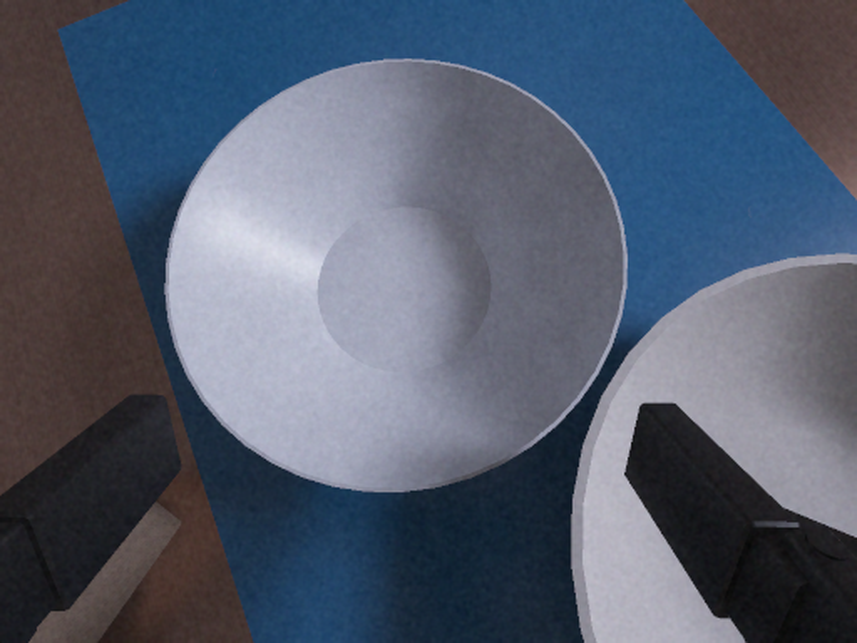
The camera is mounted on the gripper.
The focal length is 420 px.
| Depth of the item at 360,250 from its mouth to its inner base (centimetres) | 4 cm |
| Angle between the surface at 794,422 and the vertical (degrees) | 87 deg |
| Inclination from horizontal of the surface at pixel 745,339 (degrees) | 43 deg |
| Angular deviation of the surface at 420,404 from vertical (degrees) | 47 deg |
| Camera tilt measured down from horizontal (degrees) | 75 deg |
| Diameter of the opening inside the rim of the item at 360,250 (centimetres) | 14 cm |
